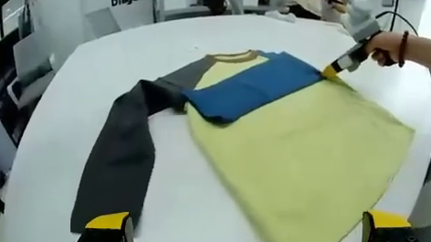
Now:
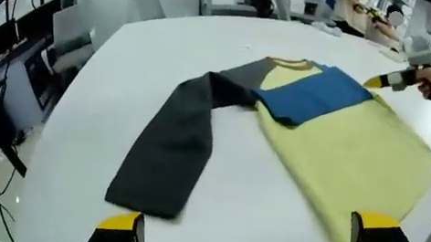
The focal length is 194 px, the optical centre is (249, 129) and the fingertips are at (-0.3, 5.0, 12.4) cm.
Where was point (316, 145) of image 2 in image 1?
[255, 140]
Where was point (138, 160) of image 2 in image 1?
[91, 183]
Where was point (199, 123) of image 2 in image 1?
[139, 134]
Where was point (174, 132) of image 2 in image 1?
[118, 148]
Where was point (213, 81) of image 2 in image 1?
[145, 90]
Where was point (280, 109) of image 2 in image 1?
[211, 108]
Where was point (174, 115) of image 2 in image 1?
[115, 131]
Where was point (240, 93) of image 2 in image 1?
[168, 99]
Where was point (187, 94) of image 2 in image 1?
[124, 108]
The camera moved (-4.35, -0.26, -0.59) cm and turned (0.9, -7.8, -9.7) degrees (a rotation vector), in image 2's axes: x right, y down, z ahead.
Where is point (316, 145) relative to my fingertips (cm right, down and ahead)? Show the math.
In image 1: (255, 140)
Lens distortion: too large to triangulate
Depth: about 25.7 cm
Right of the camera: about 9.2 cm
Down from the camera: about 2.2 cm
From the fingertips = (right, down, depth) - fingertips = (9.2, 2.2, 25.7) - (-0.3, 5.0, 12.4) = (9.5, -2.8, 13.3) cm
Would the fingertips close on that exact spot? no
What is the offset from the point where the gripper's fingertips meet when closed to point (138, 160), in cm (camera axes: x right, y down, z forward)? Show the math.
In image 1: (91, 183)
Lens distortion: too large to triangulate
Depth: about 19.6 cm
Right of the camera: about -12.9 cm
Down from the camera: about 3.5 cm
From the fingertips = (right, down, depth) - fingertips = (-12.9, 3.5, 19.6) - (-0.3, 5.0, 12.4) = (-12.6, -1.5, 7.2) cm
Would the fingertips close on that exact spot? no
